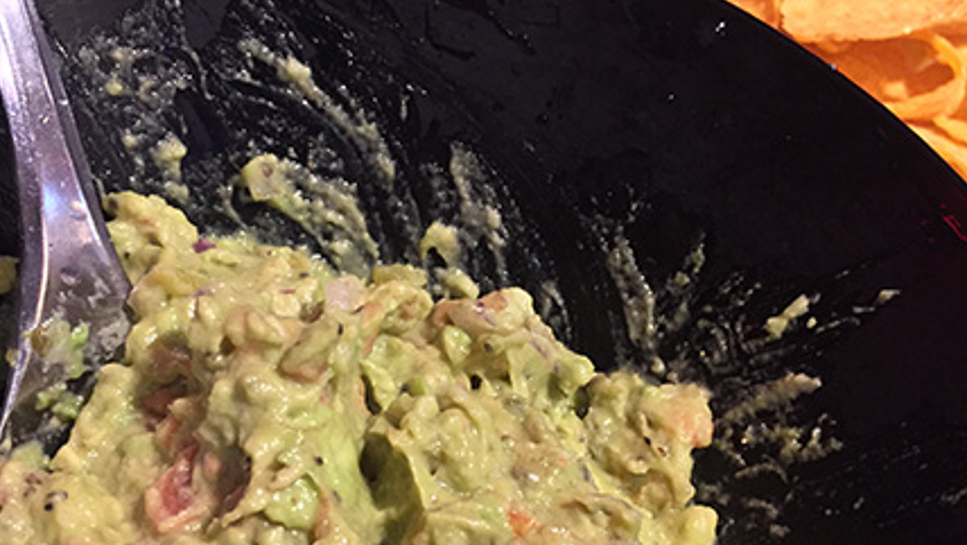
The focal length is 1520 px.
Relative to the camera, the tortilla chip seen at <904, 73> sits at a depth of 349mm.
